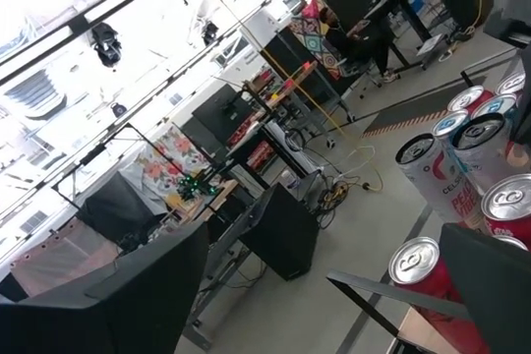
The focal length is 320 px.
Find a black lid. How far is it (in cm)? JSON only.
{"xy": [417, 147], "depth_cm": 39.2}
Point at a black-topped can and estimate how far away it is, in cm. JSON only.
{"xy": [496, 158], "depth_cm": 31.5}
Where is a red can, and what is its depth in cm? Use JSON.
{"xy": [417, 269], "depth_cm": 29.0}
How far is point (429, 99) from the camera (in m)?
3.189
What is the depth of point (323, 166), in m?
3.869
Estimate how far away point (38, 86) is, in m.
3.505
